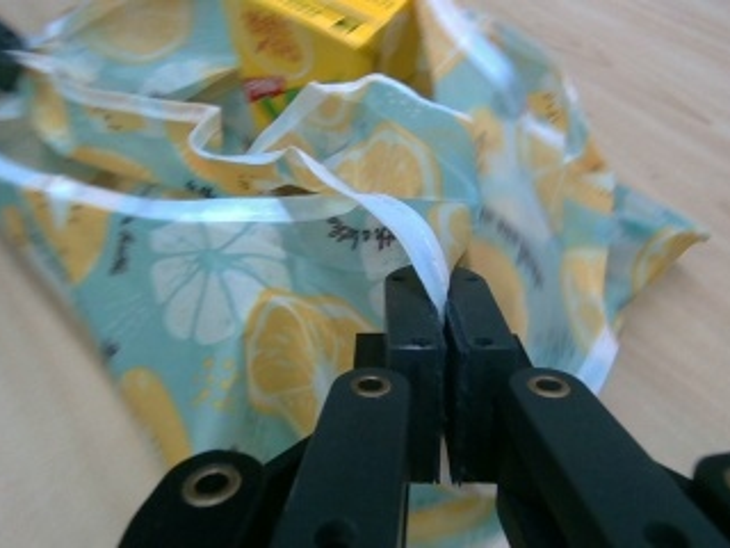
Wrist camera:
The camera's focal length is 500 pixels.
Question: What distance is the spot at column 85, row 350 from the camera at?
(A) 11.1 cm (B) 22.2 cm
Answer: (B) 22.2 cm

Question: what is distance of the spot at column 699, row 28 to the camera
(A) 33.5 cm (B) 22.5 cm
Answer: (A) 33.5 cm

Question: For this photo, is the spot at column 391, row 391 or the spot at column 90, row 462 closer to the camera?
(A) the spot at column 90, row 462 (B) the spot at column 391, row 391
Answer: (B) the spot at column 391, row 391

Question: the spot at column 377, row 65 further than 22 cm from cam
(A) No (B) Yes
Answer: (A) No

